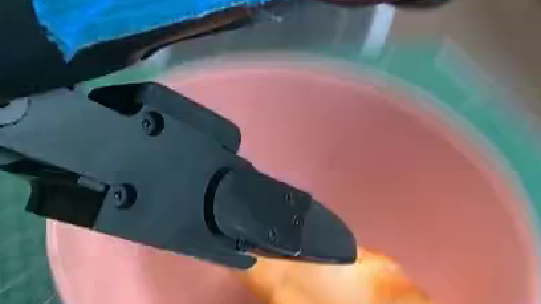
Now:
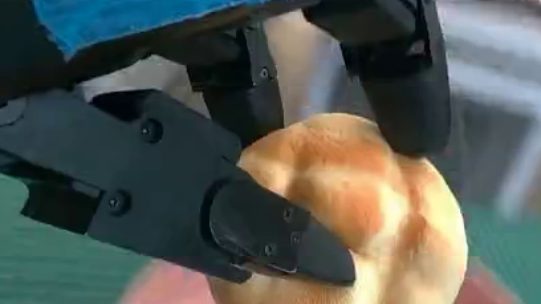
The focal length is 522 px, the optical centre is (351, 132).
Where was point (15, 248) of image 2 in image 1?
out of view
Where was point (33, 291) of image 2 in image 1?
out of view
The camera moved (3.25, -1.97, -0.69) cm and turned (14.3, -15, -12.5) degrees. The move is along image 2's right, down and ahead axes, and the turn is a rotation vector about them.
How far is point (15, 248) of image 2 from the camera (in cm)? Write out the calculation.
Match in image 1: out of view, so can't triangulate
Depth by eye ~ 33.2 cm
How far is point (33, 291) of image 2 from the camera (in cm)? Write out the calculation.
Match in image 1: out of view, so can't triangulate
Depth by eye ~ 31.0 cm
